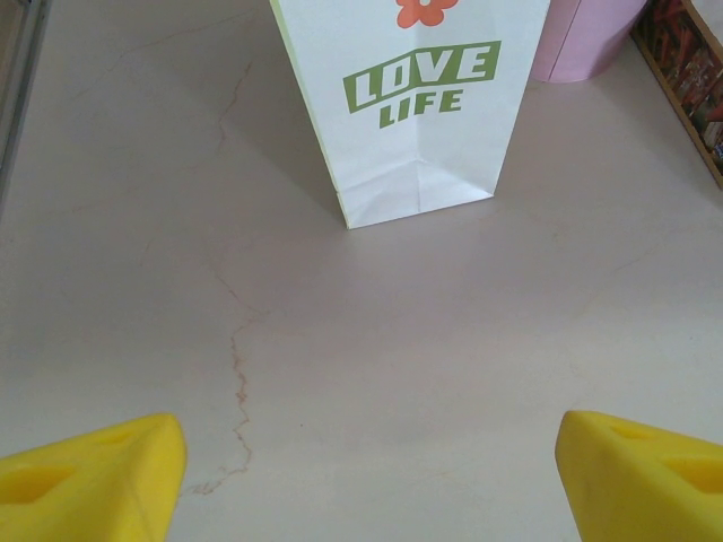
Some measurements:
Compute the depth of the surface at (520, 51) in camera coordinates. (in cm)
20.1 cm.
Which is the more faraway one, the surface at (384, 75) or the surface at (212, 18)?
The surface at (212, 18).
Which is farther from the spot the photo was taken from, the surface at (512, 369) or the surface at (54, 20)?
The surface at (54, 20).
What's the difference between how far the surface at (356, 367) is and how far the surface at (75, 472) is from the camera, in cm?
21.8 cm.
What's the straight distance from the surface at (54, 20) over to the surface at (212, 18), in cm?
16.3 cm.
